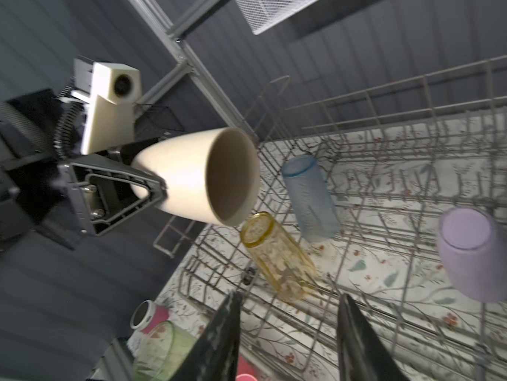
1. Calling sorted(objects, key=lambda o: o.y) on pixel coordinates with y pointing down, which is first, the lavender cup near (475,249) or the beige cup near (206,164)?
the beige cup
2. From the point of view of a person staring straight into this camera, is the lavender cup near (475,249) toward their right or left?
left
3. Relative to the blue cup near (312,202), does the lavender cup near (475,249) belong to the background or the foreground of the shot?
the foreground
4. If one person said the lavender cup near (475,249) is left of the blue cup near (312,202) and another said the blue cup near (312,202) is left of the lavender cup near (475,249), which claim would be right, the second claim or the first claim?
the second claim
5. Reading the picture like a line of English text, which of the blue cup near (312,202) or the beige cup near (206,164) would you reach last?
the blue cup
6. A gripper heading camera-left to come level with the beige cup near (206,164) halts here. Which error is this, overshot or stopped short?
stopped short
